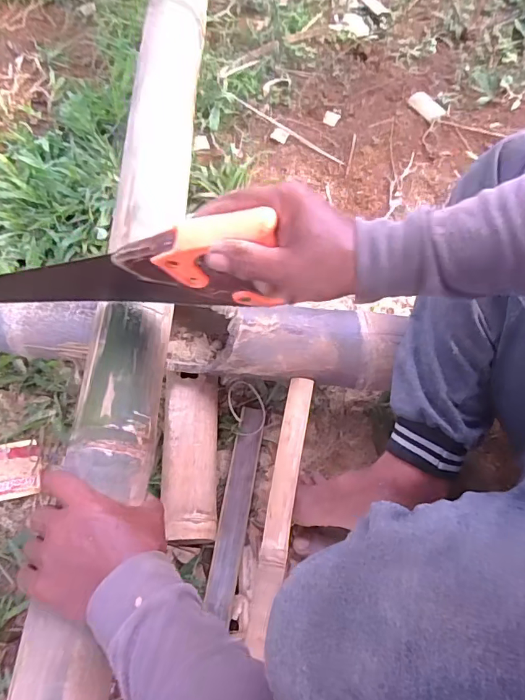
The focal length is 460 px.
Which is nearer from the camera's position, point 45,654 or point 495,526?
point 495,526

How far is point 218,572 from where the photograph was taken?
551 millimetres

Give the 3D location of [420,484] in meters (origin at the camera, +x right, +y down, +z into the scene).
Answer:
(0.173, 0.149, 0.480)

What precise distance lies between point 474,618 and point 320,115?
911 millimetres

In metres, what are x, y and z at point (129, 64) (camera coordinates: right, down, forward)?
(-0.228, -0.488, 0.887)

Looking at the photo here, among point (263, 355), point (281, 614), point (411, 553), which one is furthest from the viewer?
point (263, 355)

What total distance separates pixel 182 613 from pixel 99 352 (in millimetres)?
264

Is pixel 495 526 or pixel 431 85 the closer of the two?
pixel 495 526

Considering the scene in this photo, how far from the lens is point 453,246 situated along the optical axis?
1.053ft

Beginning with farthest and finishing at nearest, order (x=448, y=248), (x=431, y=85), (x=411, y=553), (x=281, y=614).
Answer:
(x=431, y=85) > (x=448, y=248) > (x=281, y=614) > (x=411, y=553)

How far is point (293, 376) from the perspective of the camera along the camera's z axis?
0.57 m

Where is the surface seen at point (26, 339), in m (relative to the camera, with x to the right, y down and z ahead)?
(-0.283, -0.008, 0.580)

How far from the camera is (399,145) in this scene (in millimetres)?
866

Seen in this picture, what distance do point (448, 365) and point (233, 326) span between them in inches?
9.85

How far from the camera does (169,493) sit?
547 mm

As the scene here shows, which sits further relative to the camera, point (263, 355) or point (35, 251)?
point (35, 251)

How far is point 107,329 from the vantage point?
475mm

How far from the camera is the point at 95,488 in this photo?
399mm

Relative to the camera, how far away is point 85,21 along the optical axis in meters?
1.06

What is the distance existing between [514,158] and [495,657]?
0.43 meters

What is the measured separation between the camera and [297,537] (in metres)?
0.55

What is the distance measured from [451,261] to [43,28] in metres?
1.12

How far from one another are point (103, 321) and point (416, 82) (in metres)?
0.80
